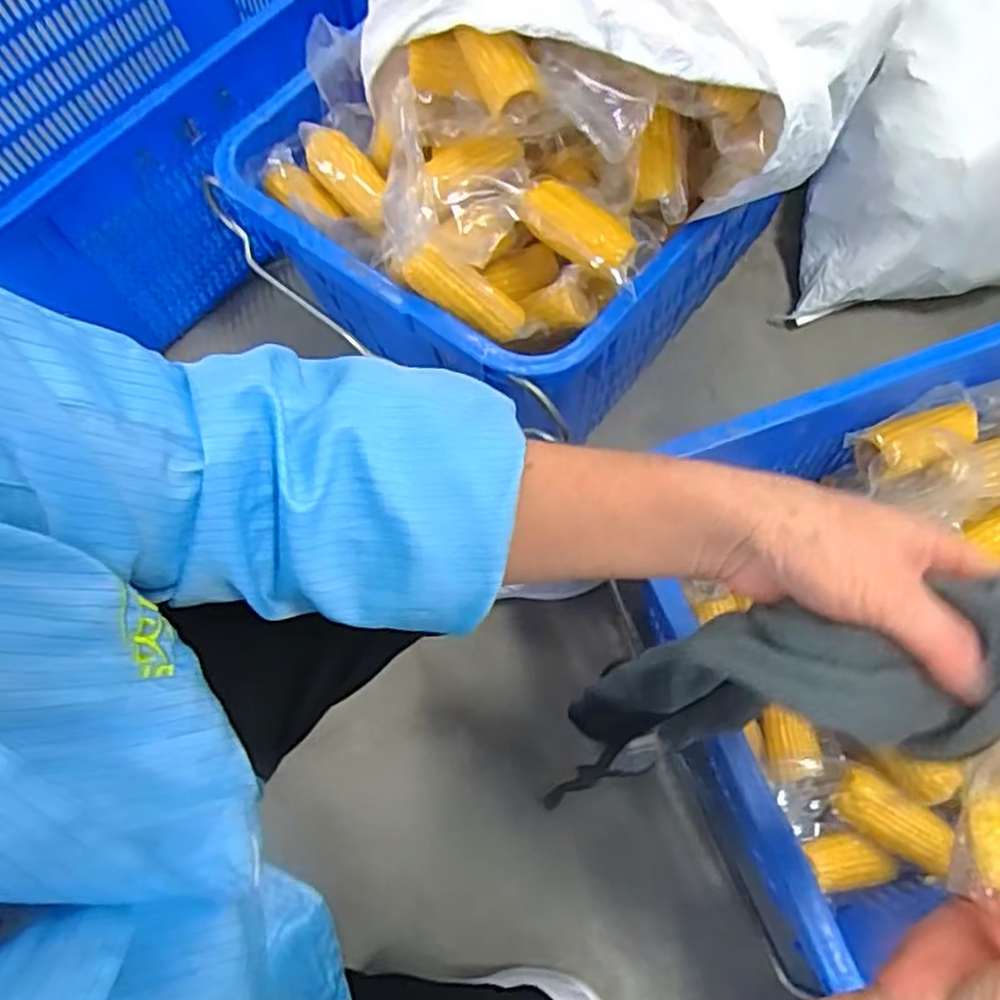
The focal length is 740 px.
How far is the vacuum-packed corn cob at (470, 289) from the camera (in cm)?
61.8
